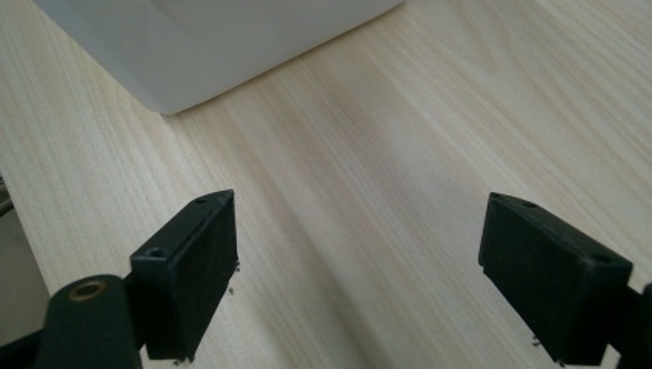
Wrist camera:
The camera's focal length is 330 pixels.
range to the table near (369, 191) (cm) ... 16
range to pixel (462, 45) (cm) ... 18
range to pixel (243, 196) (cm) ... 16
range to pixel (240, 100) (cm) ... 17
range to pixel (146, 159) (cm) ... 16
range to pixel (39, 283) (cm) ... 15
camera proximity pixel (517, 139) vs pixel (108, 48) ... pixel (108, 48)
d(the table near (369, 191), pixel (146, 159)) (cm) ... 11
